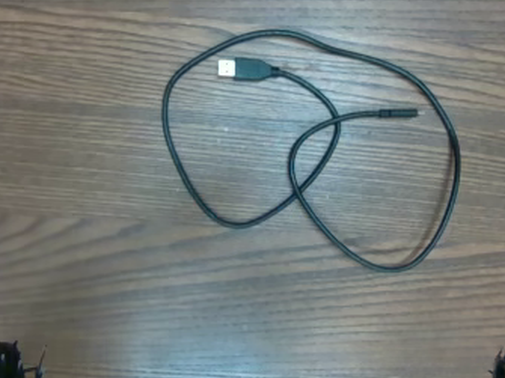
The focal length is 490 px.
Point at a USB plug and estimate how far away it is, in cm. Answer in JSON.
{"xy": [243, 70], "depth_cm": 37.8}
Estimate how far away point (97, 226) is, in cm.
39.1
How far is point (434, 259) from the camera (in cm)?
40.9
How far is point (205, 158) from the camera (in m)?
0.392
